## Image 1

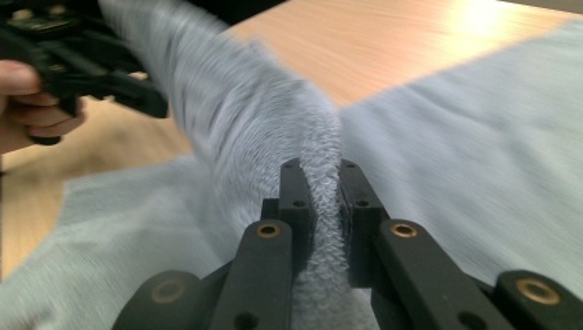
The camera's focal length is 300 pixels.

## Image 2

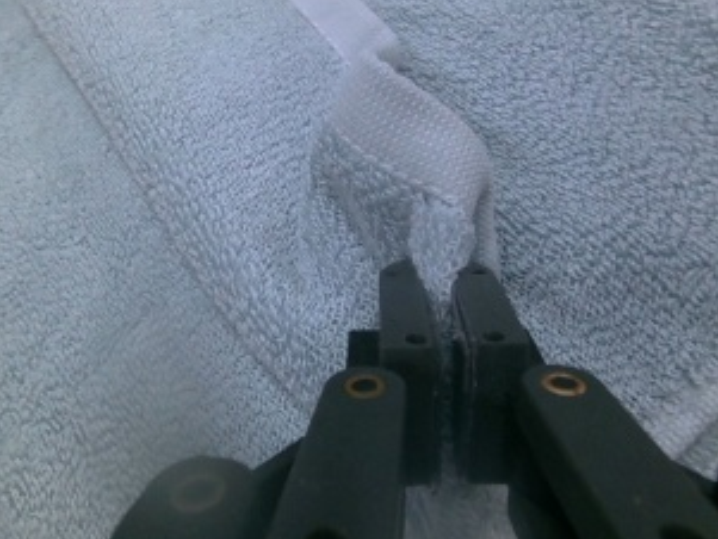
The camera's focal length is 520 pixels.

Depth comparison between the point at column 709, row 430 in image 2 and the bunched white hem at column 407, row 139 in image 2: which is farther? The bunched white hem at column 407, row 139 in image 2, I'd say.
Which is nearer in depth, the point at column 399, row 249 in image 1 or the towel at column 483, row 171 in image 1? That would be the point at column 399, row 249 in image 1.
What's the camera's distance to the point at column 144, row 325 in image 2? The camera is 153 mm from the point at column 144, row 325 in image 2.
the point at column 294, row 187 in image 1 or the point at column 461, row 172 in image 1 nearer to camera That would be the point at column 294, row 187 in image 1.
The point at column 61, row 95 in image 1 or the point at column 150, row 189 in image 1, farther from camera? That's the point at column 150, row 189 in image 1.
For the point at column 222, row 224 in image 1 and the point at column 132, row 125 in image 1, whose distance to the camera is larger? The point at column 132, row 125 in image 1 is further away.
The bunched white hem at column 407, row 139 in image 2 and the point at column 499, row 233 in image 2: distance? The distance is about 31 mm.
